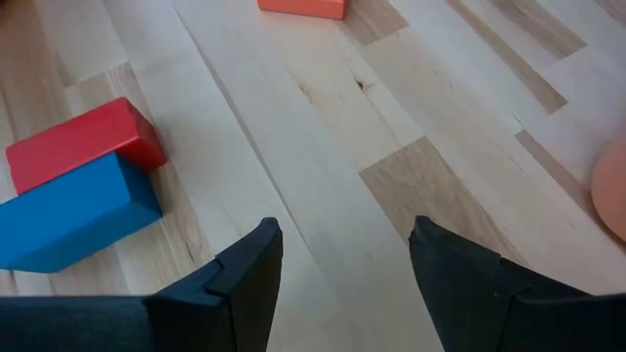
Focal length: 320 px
In terms of depth, which comes first from the camera: the blue block at x=72, y=211 or point x=94, y=30? Answer in a sentence. -> When the blue block at x=72, y=211 and point x=94, y=30 are compared by distance to the camera, the closer is the blue block at x=72, y=211.
i need the depth for the red block at x=84, y=142
Answer in a sentence. -> The distance between the lens and the red block at x=84, y=142 is 15.3 cm.
Camera-wise, point x=517, y=164 or point x=230, y=301, which is closer? Answer in a sentence. -> Of point x=517, y=164 and point x=230, y=301, nearest the camera position is point x=230, y=301.
Straight-line distance, the blue block at x=72, y=211 to the red block at x=84, y=142? Answer in a sentence. -> Taking depth into account, the blue block at x=72, y=211 and the red block at x=84, y=142 are 3.5 cm apart.
How much distance separates the camera from point x=424, y=196? Answer in a sentence. -> Measured from the camera, point x=424, y=196 is 16.8 cm away.
